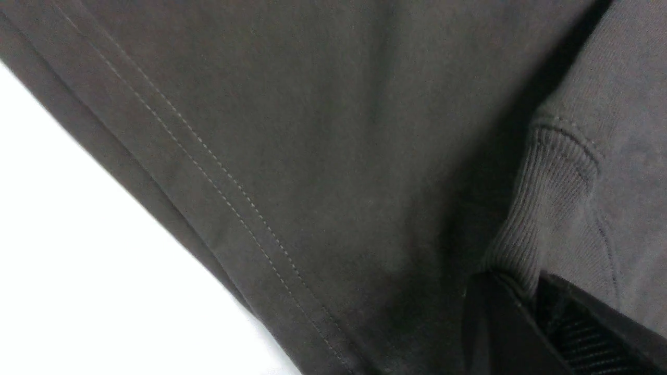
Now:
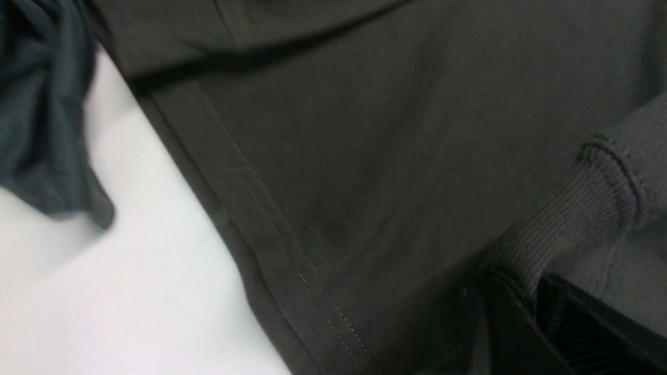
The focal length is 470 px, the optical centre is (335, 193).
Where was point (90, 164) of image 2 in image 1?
out of view
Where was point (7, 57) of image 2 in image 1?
out of view
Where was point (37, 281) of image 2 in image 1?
out of view
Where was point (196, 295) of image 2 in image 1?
out of view
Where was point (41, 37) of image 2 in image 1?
out of view
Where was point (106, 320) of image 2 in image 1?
out of view
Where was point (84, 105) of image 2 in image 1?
out of view
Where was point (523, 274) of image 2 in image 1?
on the gripper
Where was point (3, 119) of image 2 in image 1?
out of view
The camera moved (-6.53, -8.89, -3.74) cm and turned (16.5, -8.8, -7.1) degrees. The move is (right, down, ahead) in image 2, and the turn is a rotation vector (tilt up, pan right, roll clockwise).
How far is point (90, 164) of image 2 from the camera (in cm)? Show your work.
Match in image 1: out of view, so can't triangulate
Estimated depth ≈ 23.6 cm
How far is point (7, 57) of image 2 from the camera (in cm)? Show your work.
Match in image 1: out of view, so can't triangulate
Estimated depth ≈ 22.6 cm
